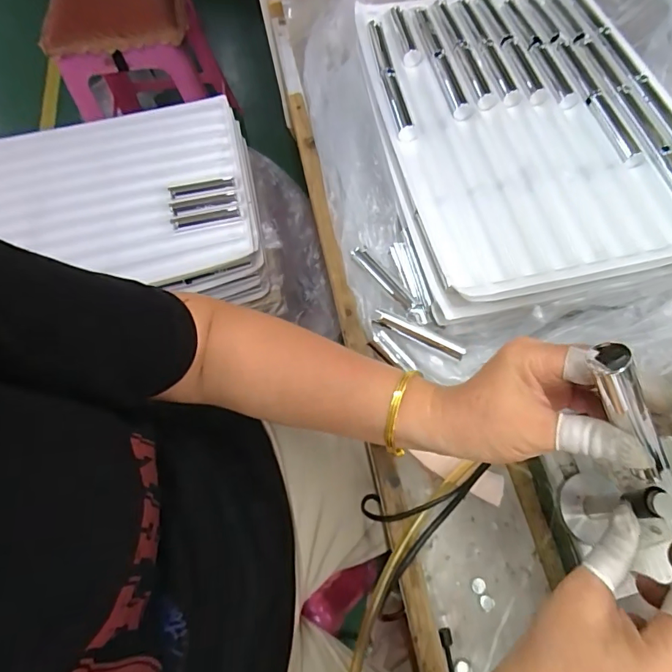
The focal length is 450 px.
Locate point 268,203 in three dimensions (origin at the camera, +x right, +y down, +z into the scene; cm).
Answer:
(-11.6, -24.2, 81.3)

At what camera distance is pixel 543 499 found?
1.272ft

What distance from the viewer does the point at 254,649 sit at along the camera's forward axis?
0.359 metres

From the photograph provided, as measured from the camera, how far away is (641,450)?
211 millimetres

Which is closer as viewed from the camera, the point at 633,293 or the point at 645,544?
the point at 645,544

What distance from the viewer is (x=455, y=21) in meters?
0.539

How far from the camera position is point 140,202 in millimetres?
682

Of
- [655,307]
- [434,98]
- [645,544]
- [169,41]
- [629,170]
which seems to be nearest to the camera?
[645,544]

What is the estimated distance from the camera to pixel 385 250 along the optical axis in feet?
1.575

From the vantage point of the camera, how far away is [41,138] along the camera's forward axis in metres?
0.744

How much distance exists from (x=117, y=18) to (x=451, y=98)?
1.005m

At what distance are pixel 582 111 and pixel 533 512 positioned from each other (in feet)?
1.344

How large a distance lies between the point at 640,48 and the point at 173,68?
39.60 inches

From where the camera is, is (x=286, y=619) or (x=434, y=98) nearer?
(x=286, y=619)

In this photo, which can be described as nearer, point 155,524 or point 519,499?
point 155,524

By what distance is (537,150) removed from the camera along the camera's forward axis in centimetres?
43.0

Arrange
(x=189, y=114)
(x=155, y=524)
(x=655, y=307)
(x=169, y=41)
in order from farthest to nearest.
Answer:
(x=169, y=41), (x=189, y=114), (x=655, y=307), (x=155, y=524)

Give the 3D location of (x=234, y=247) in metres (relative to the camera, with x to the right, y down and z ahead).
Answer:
(-0.133, -0.123, 0.625)

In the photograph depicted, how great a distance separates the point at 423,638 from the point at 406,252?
323 mm

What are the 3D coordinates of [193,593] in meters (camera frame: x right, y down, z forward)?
(-0.088, 0.163, 0.325)

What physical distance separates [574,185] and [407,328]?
0.723ft

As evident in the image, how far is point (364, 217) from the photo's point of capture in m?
0.473

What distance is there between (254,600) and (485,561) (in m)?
0.182
